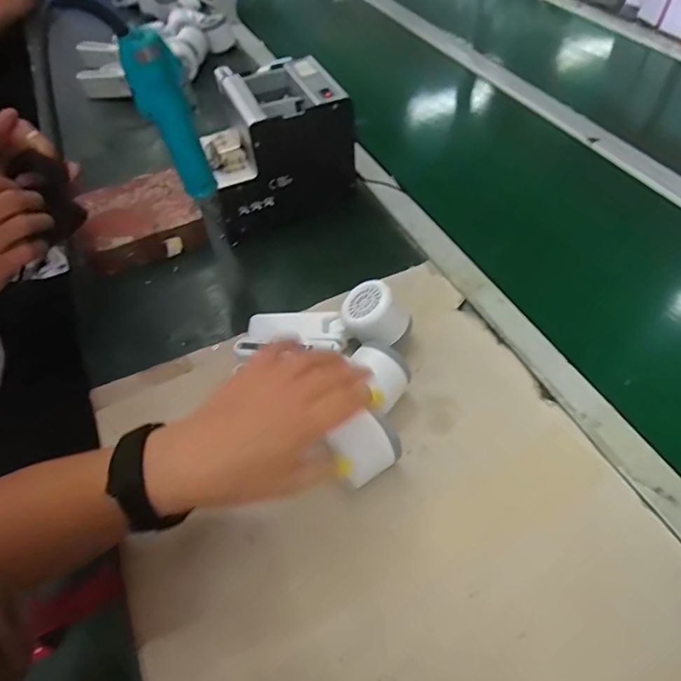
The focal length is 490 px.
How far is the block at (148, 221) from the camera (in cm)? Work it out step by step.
Edge pixels: (74, 245), (197, 206)
Physical span: about 16.7 cm
Span in pixels = sqrt((197 - 74)^2 + (245 - 206)^2) = 129 px
Depth = focal length * physical span / span in pixels = 490 * 16.7 / 129 = 63.4 cm
